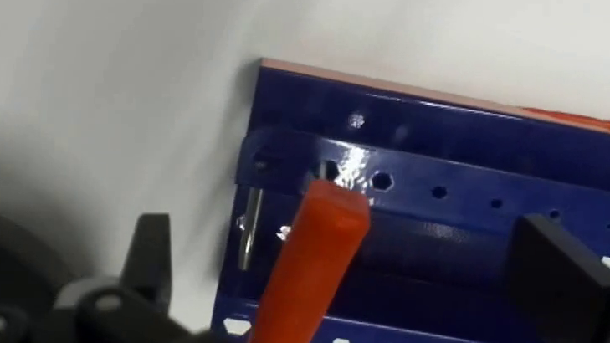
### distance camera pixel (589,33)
Around 33.8 cm

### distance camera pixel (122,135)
Around 33.4 cm

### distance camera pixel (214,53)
Around 32.8 cm

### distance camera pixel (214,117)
Around 33.4 cm

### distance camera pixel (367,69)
Around 33.9 cm

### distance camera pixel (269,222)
Around 28.9 cm

